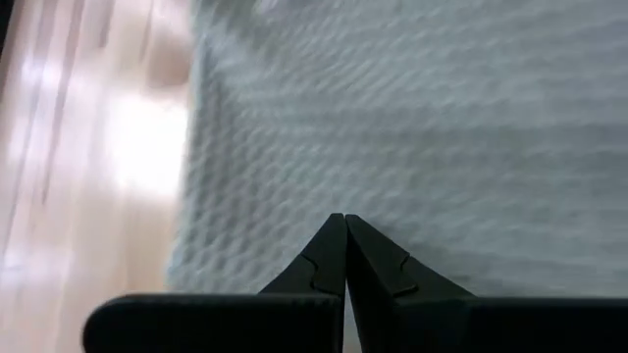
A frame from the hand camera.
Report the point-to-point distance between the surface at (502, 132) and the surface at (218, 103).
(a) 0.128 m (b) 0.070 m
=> a
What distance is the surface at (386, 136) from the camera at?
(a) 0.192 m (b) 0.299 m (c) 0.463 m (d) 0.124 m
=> d
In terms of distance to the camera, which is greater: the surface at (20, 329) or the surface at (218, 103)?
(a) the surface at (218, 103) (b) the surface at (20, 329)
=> b
